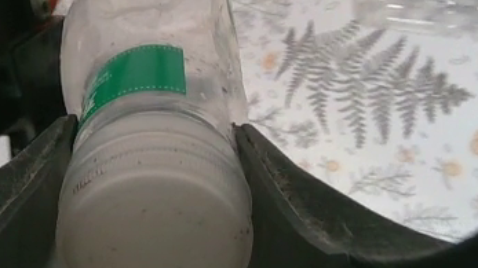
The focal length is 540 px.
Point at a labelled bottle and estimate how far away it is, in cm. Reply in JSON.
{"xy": [159, 228], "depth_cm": 10.9}
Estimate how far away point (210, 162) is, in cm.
11.1
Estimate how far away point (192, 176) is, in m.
0.11
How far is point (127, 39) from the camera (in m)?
0.17
